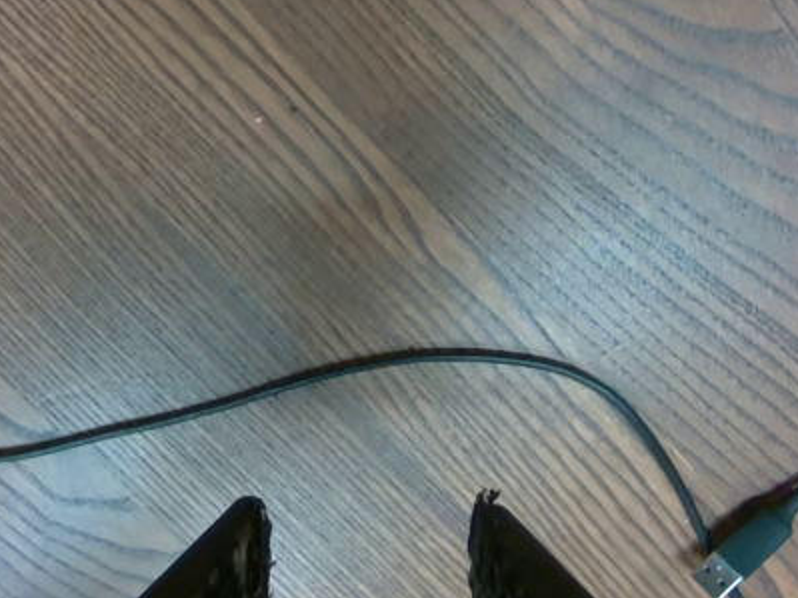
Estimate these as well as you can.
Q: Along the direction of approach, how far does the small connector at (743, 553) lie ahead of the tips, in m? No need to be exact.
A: 0.10 m
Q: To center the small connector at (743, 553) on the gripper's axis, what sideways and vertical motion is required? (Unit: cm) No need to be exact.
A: right by 13 cm, then down by 11 cm
